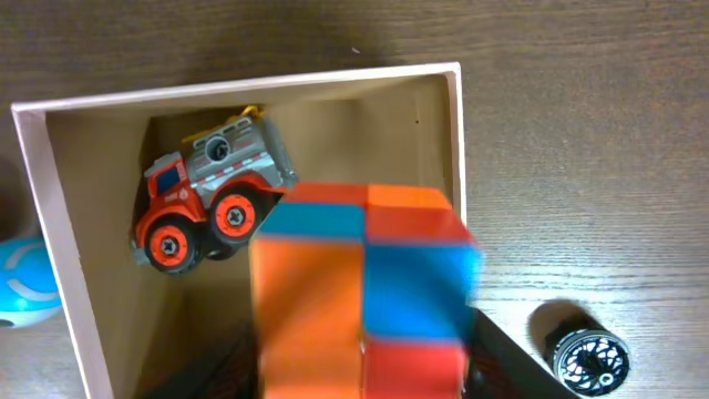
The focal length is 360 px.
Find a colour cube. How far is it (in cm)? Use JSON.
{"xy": [368, 256], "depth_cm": 7.2}
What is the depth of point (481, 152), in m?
0.246
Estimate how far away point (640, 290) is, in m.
0.260
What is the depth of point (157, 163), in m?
0.213
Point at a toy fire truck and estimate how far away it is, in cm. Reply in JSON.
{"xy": [215, 190], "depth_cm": 20.0}
